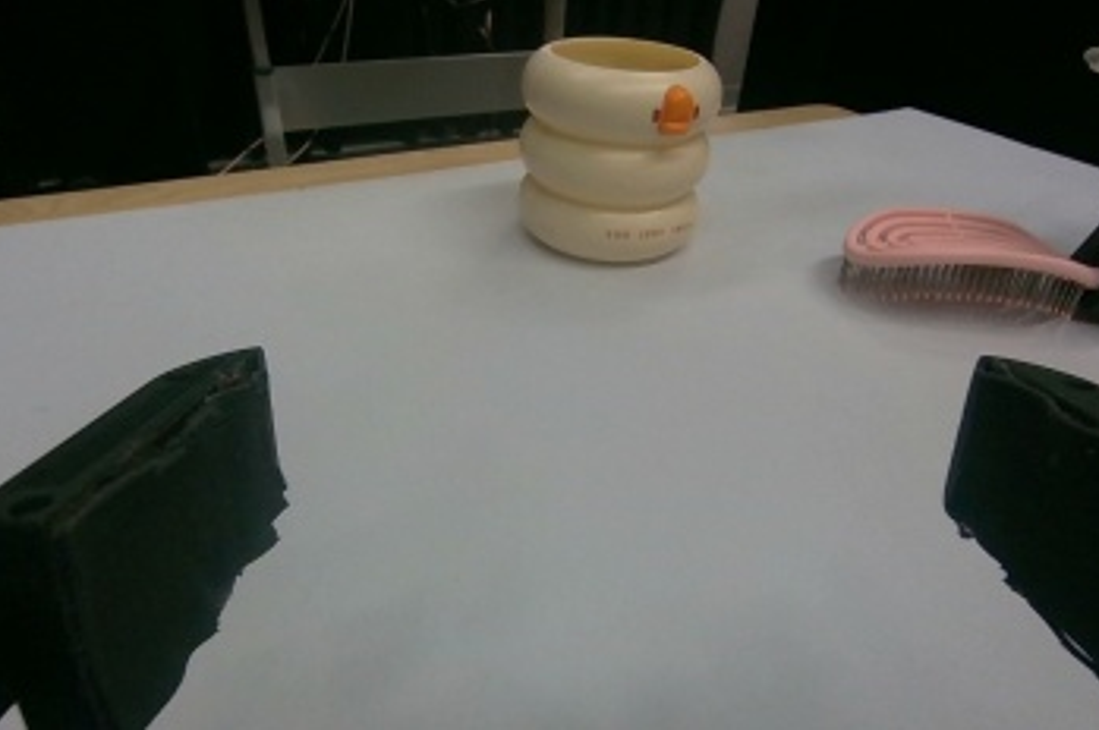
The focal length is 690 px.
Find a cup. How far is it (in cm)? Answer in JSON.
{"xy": [618, 92], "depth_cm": 31.7}
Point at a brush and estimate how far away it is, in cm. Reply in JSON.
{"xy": [924, 253], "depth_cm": 33.6}
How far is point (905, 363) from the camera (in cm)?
30.9
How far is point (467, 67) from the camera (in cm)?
176.9
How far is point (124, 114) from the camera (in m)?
1.597
